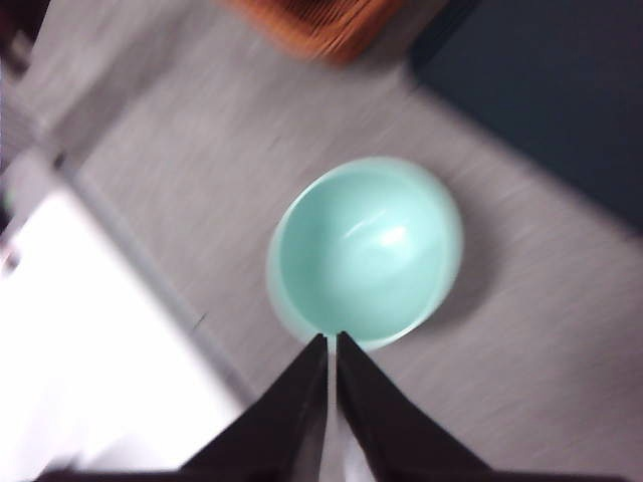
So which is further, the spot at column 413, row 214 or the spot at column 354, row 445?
spot at column 413, row 214
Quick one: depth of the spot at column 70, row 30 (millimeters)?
533
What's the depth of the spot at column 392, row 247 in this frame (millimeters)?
333
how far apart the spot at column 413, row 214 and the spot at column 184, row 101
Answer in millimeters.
268
